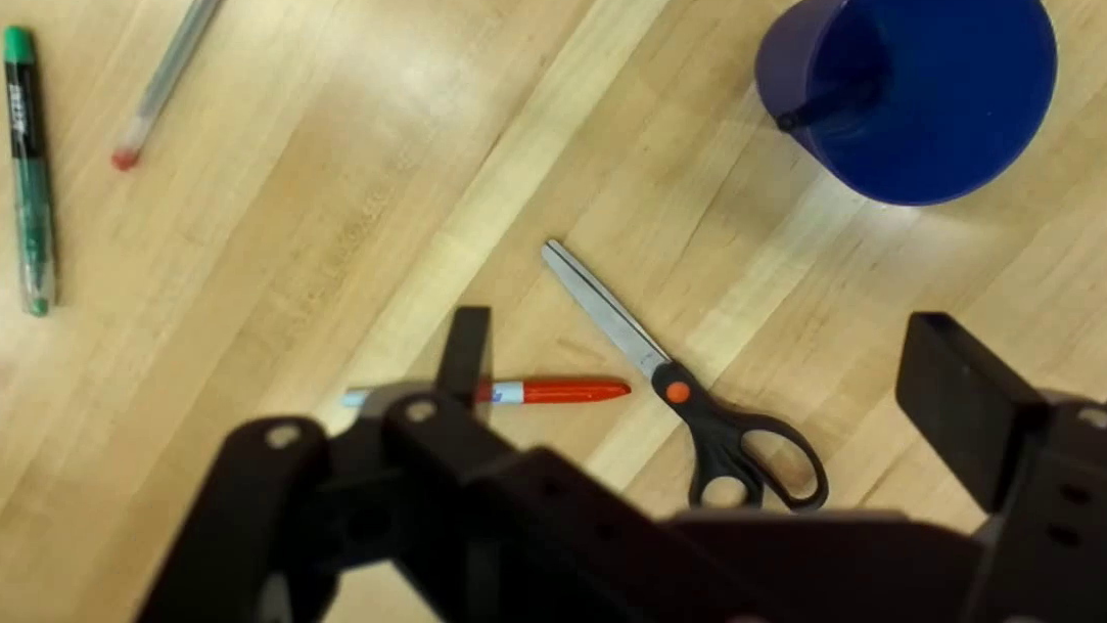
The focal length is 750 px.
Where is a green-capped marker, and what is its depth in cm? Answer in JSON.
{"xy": [22, 79], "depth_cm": 32.1}
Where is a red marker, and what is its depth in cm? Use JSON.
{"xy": [140, 123], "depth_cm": 33.4}
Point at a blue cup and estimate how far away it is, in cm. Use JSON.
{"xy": [954, 120], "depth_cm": 27.2}
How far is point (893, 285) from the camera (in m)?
0.37
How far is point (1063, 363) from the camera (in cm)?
38.0
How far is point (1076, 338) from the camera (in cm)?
37.6
